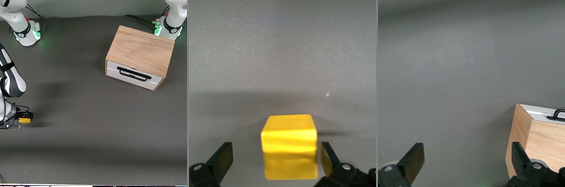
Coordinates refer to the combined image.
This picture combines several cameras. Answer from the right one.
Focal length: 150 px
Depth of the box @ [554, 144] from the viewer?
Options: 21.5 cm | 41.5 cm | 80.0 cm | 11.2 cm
41.5 cm
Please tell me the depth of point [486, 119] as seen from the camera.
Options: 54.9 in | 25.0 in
25.0 in
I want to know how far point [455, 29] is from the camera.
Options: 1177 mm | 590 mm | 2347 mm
590 mm
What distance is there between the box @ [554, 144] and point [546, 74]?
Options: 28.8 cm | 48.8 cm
28.8 cm
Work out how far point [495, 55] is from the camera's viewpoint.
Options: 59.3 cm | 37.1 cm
59.3 cm
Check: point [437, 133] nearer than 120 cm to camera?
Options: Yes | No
Yes
